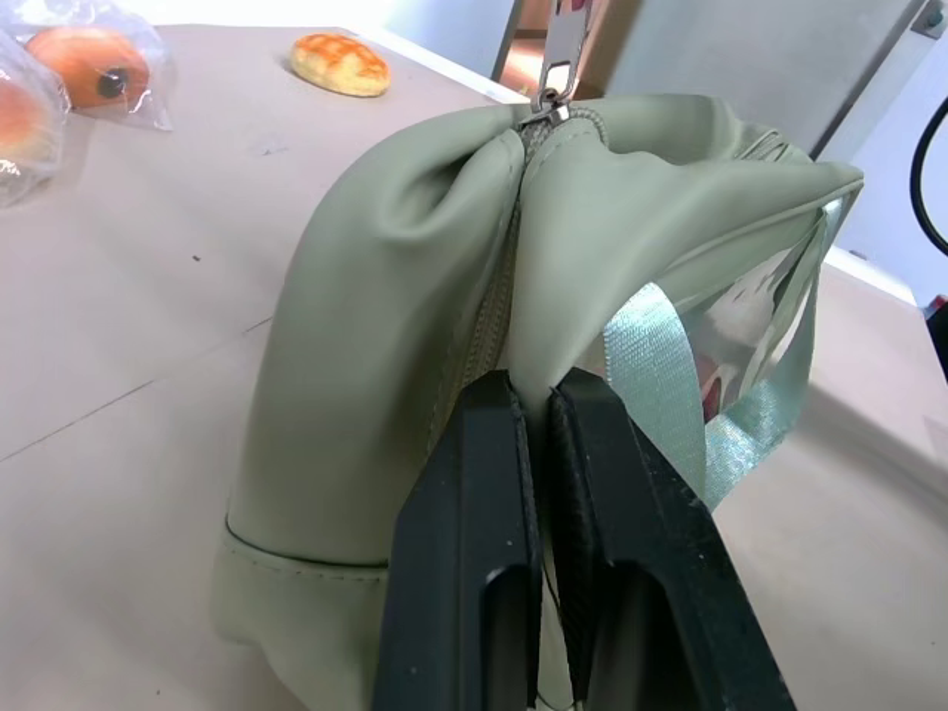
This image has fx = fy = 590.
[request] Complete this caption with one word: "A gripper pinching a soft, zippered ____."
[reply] Bag
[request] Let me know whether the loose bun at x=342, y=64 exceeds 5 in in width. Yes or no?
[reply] No
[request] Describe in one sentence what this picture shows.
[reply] A black two-fingered gripper pinches a sage-green zippered bag on a pale tabletop, with a loose bread-like item and plastic-wrapped ones behind it.
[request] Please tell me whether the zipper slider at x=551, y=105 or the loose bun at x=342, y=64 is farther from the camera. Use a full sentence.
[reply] Between the zipper slider at x=551, y=105 and the loose bun at x=342, y=64, the one lying at greater depth is the loose bun.
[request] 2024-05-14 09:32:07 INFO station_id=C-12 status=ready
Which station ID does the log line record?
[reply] C-12
